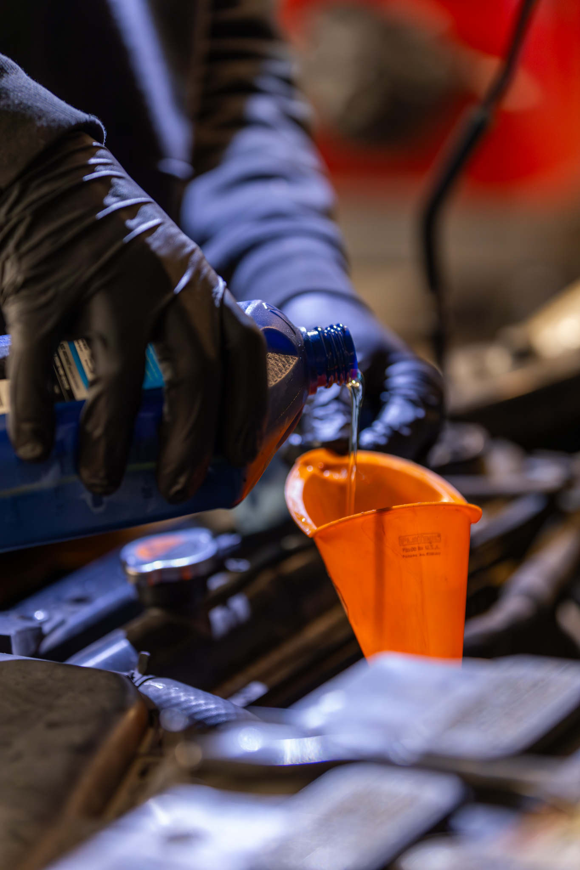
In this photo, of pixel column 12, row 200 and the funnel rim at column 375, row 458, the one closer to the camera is pixel column 12, row 200.
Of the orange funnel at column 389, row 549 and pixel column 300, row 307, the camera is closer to the orange funnel at column 389, row 549.
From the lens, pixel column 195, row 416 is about 45cm away.
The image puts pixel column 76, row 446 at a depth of 45cm.
